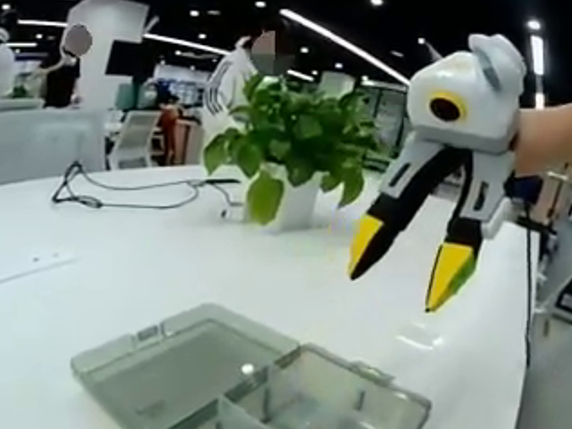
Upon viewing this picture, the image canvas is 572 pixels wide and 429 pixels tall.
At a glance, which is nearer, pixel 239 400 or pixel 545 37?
pixel 239 400

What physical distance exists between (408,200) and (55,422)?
0.32m

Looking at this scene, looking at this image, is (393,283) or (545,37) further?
(545,37)

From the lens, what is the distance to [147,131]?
2.97 metres

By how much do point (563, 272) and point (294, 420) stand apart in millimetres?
1372

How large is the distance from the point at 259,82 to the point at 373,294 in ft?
1.61

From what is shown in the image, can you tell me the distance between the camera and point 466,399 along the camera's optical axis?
0.31 metres

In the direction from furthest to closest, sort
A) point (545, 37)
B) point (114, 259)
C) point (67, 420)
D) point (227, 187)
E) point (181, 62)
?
point (181, 62) → point (545, 37) → point (227, 187) → point (114, 259) → point (67, 420)

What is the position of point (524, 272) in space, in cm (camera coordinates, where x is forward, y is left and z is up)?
(78.5, -57.1, -12.4)

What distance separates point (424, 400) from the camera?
0.24 meters

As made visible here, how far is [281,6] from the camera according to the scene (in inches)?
189.70

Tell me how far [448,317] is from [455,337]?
0.06 m

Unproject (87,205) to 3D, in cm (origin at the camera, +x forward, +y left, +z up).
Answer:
(73.9, 42.5, 3.8)

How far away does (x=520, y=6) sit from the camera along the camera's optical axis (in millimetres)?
3117

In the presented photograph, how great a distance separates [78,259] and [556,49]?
16.483 feet

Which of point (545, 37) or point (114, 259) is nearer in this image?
point (114, 259)

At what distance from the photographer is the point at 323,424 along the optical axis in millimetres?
263

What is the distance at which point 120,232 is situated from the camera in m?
0.62

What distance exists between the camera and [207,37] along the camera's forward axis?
18.006ft

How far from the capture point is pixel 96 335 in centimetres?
33.3

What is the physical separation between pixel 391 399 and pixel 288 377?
83mm

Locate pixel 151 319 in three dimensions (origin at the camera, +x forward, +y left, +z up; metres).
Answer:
(0.378, 0.147, -0.103)

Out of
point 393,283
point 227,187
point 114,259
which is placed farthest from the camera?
point 227,187
